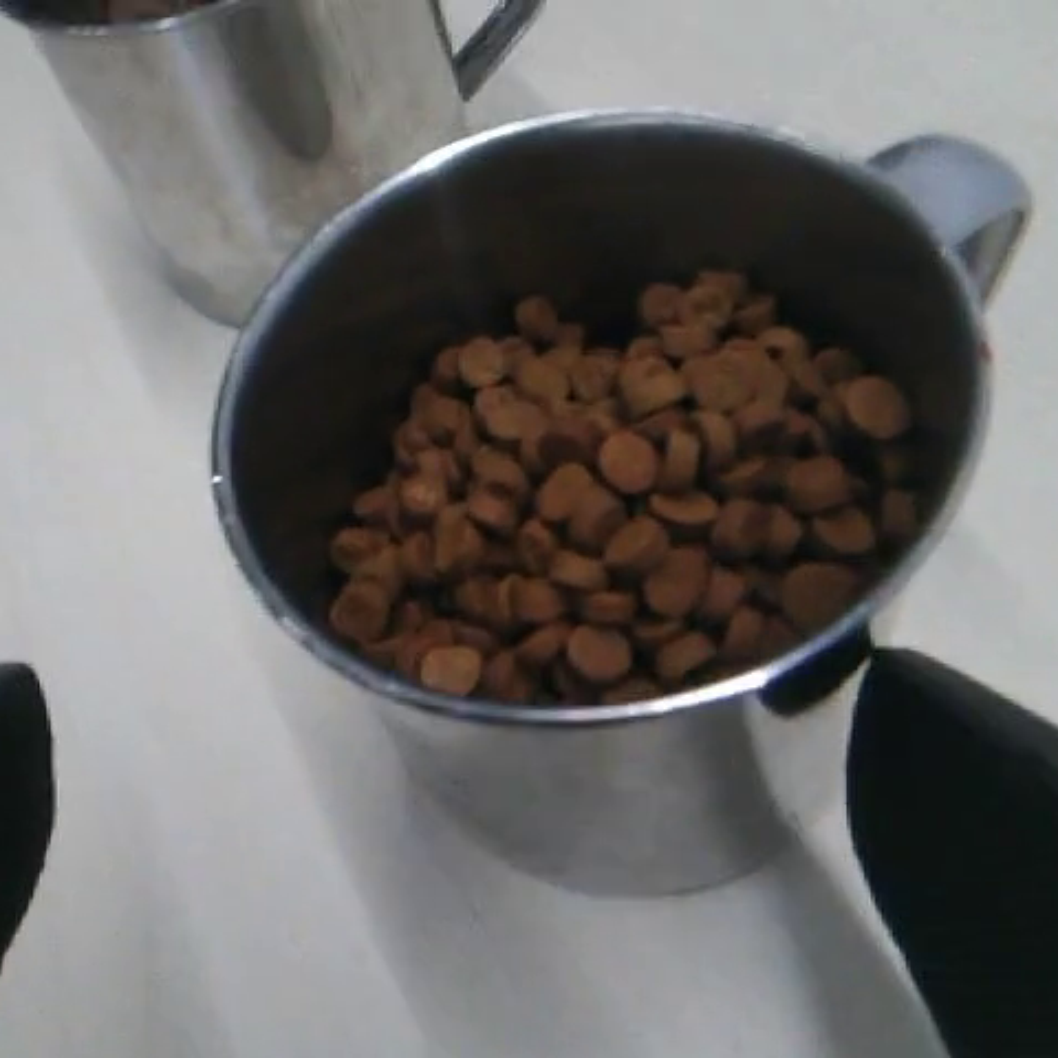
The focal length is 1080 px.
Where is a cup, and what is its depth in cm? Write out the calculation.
Pixel: (664, 794)
Opposite edges: (258, 309), (912, 572)
Span in the image = √((912 - 258)² + (572 - 309)²) = 705 px
Actual span ≈ 7.6 cm
Distance from the camera = focal length × actual span / span in the image = 1080 × 7.6 / 705 = 11.6 cm
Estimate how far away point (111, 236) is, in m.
0.28
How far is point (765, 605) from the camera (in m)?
0.12
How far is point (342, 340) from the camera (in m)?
0.14
